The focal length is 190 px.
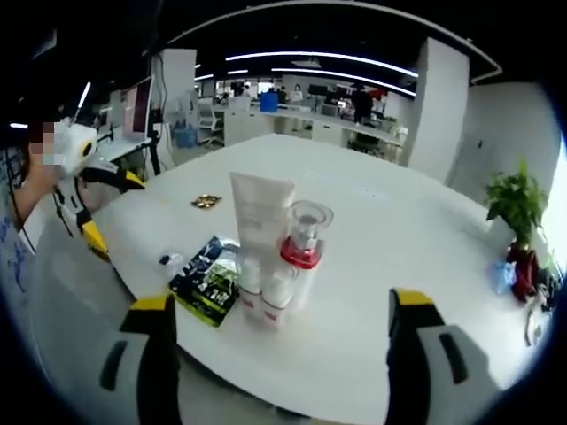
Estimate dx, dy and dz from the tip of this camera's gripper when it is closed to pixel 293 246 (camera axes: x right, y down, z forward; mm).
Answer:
(0, -23, 41)

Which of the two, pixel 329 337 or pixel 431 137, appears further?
pixel 431 137

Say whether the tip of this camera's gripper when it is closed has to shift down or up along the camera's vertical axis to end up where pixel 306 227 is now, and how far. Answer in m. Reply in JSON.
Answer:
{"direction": "up", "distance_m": 0.042}

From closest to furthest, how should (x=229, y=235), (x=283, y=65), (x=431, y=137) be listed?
(x=229, y=235) → (x=431, y=137) → (x=283, y=65)

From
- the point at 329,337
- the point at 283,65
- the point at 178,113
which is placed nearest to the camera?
the point at 329,337

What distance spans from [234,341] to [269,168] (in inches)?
22.41

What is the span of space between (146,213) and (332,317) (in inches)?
18.66

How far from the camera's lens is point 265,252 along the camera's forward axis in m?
0.177

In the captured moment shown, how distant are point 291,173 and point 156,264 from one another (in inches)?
19.99

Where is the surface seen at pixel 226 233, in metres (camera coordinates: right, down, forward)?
(-0.112, 0.044, 0.365)

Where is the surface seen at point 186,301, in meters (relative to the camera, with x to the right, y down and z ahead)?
(-0.142, 0.134, 0.229)

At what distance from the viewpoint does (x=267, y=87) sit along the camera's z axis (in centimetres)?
491.7

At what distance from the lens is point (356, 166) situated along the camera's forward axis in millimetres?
782

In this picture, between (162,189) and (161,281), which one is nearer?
(161,281)

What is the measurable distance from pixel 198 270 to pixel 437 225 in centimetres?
66.5

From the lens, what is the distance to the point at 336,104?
3.962m

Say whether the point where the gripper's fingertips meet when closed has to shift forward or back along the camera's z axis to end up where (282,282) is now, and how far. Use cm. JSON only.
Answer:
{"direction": "forward", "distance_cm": 2.9}

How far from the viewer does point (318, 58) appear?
401.0 centimetres

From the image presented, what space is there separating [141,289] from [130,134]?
703 mm

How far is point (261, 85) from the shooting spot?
4916mm

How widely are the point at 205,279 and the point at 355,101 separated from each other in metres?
4.503

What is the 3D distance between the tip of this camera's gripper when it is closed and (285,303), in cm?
5.4

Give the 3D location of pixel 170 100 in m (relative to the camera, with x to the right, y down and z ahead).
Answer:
(-2.555, -2.562, 3.161)

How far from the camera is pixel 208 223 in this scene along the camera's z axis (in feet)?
1.265

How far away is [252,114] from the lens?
8.679 feet

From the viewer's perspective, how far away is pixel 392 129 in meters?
3.068

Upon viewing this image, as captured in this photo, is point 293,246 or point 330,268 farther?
point 330,268
